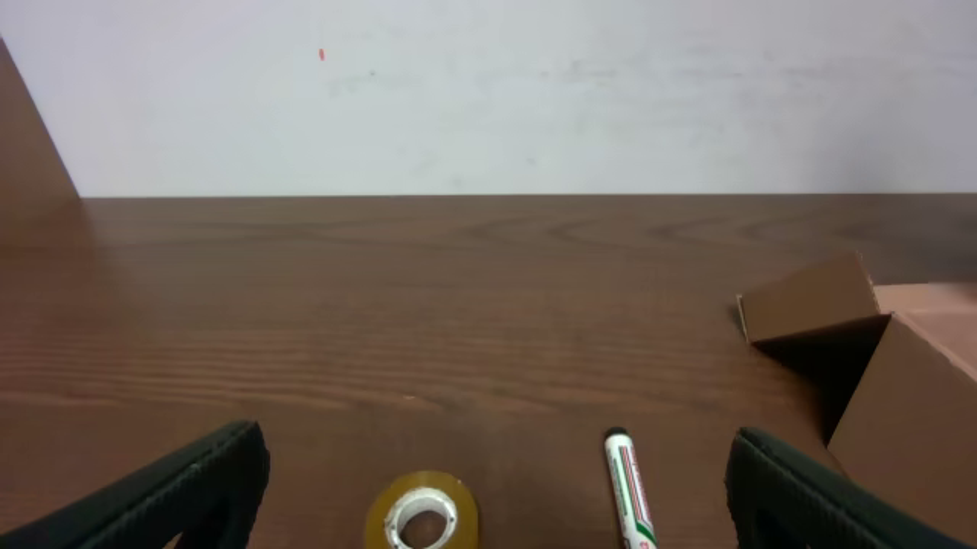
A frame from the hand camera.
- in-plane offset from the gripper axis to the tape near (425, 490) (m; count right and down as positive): [-0.034, 0.137]
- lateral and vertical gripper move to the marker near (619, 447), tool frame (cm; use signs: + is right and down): [7.0, 13.5]
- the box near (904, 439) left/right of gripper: right
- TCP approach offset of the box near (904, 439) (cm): 9.8
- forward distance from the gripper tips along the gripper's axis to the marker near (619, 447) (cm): 13.4
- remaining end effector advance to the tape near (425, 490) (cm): 10.7
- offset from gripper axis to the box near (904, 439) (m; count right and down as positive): [0.188, 0.094]
